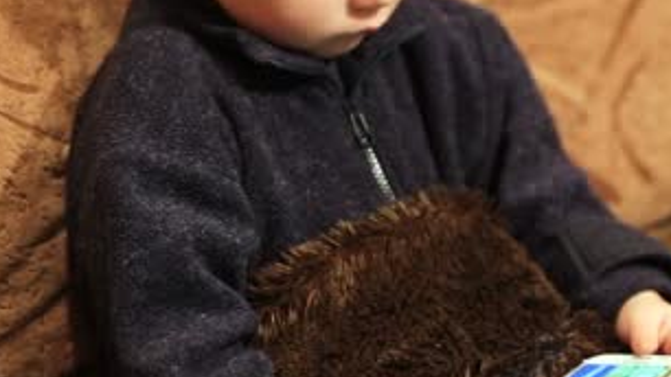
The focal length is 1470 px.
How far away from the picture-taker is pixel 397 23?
1.19 meters

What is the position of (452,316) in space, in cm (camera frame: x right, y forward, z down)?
(9, 114, 10)

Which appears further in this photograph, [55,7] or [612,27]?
[612,27]

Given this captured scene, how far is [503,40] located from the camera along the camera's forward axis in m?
1.28

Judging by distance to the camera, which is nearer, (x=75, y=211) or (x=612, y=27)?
(x=75, y=211)

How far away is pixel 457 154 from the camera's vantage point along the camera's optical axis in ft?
4.09

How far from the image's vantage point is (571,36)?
4.78 ft

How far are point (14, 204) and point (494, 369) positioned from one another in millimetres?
400

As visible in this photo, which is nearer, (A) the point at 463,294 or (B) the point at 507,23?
(A) the point at 463,294

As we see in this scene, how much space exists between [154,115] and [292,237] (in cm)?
15

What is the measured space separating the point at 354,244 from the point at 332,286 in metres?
0.04

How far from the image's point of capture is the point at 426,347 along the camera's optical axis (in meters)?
1.12

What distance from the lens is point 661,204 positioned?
1.48m

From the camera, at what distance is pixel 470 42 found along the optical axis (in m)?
1.26

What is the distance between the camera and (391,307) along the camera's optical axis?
1.12 metres

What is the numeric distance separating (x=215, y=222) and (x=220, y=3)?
172mm

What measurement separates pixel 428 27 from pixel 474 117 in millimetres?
89

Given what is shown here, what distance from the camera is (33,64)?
1170 millimetres

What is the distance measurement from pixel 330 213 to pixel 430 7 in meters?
0.21

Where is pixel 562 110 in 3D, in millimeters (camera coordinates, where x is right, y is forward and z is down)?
(223, 1442, -76)

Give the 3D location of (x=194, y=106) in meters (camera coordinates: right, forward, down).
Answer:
(-0.11, 1.09, -0.06)
